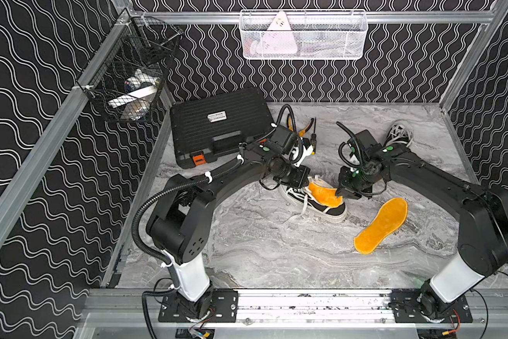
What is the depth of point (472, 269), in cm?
49.7
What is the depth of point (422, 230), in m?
0.890
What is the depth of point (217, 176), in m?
0.544
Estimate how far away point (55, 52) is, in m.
0.664
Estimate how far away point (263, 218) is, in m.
0.920
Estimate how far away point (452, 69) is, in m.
1.131
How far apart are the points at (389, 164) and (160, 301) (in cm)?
68.4
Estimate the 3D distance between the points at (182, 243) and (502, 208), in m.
0.526
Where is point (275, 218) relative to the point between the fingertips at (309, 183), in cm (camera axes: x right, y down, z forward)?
-10.4, 11.6, 2.8
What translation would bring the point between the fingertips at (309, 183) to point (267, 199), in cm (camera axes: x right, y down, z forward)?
-13.5, 6.5, 7.3
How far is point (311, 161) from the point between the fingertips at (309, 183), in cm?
16.9
